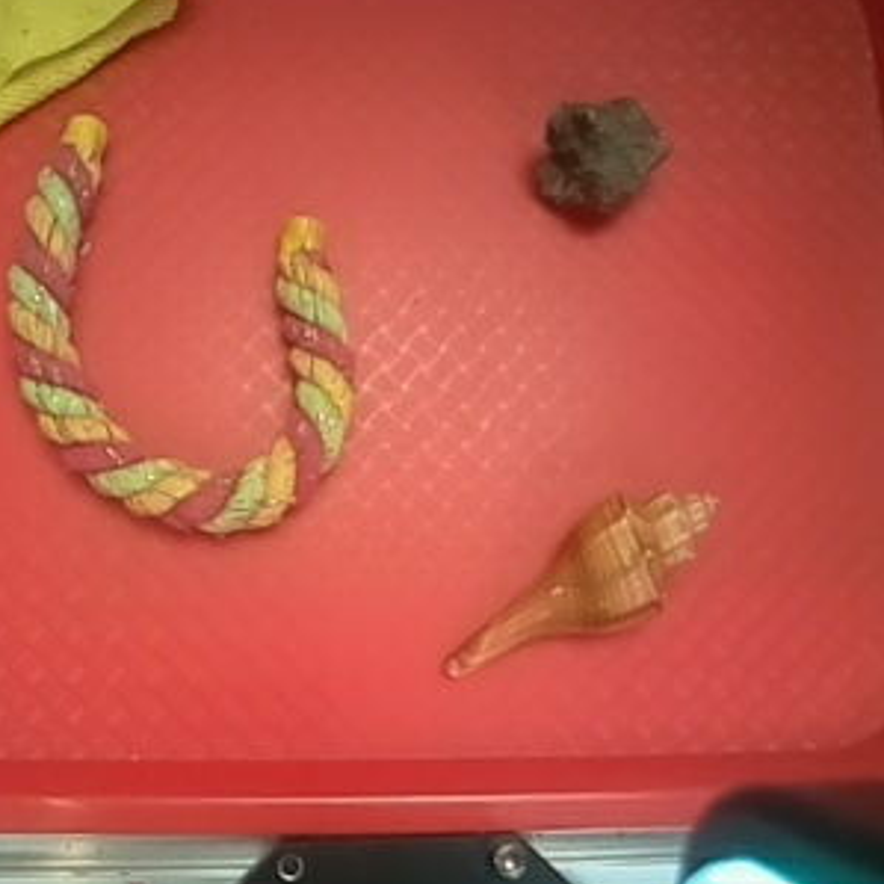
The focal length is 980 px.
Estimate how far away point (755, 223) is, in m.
0.29
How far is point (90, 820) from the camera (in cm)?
26.2
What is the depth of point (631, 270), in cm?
29.1
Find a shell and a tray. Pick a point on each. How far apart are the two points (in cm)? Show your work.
Shell: pixel (595, 578), depth ≈ 26.0 cm
Tray: pixel (311, 776), depth ≈ 27.0 cm
Difference in the image plane ≈ 9.4 cm
Depth difference = 27.0 - 26.0 = 1.0 cm
Straight-line distance = sqrt(difference in the image plane^2 + depth difference^2) = sqrt(9.4^2 + 1.0^2) = 9.5 cm
